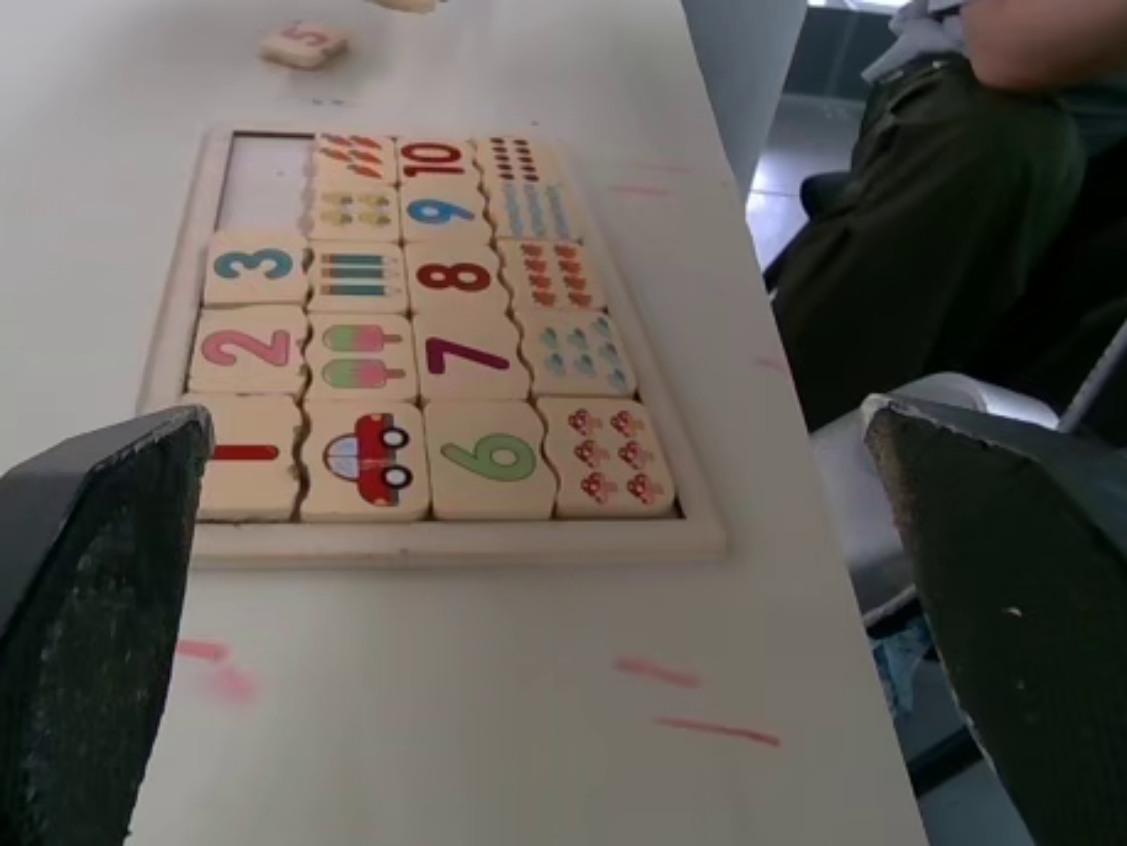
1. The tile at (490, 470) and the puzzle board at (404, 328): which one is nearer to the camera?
tile
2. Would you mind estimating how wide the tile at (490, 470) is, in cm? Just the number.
2.6
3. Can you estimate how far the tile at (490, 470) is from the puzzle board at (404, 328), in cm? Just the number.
5.6
